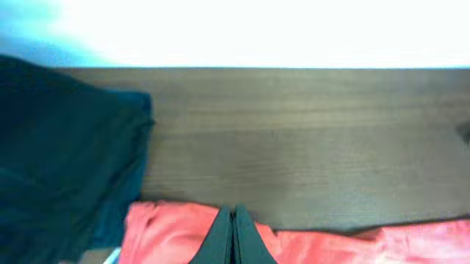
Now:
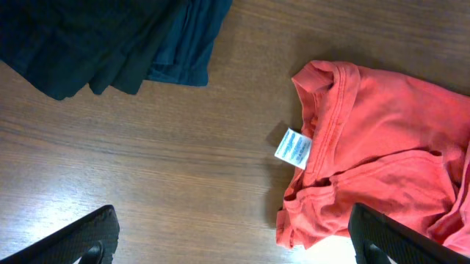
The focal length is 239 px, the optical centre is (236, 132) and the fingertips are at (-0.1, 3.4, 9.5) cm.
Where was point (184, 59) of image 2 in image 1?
[113, 229]
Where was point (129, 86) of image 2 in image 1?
[74, 257]
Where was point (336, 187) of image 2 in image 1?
out of view
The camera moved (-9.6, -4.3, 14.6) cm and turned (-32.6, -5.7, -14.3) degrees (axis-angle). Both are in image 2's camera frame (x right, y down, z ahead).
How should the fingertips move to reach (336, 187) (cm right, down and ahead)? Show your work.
Same point in image 1: out of view, so can't triangulate
Estimated depth ≈ 26.7 cm
Right of the camera = (x - centre x) × depth / focal length = (336 - 236) × 26.7 / 239 = 11.2 cm
Down from the camera = (y - centre y) × depth / focal length = (187 - 132) × 26.7 / 239 = 6.1 cm
Offset = (right, down, depth) - fingertips = (11.2, 6.1, 26.7) - (-0.1, 3.4, 9.5) = (11.3, 2.7, 17.2) cm
If I closed now, would that point be between the fingertips? no
